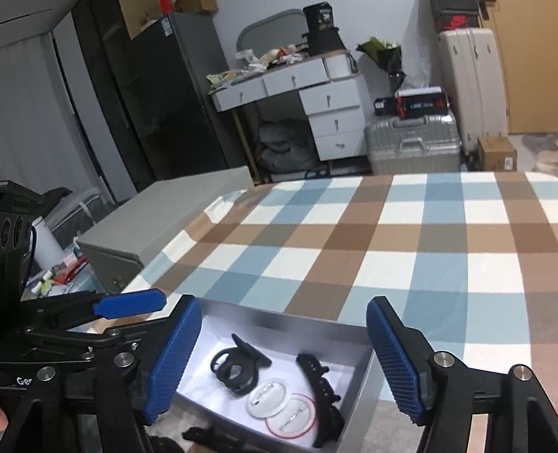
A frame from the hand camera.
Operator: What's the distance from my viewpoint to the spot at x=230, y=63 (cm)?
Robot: around 209.4 cm
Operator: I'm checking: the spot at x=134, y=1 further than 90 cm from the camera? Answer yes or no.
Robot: yes
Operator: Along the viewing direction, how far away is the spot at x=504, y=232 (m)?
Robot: around 0.286 m
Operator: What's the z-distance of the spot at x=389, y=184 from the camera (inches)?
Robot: around 19.4 in
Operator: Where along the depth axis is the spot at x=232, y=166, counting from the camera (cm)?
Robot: around 212.1 cm
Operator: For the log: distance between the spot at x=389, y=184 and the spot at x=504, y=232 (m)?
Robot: around 0.238 m
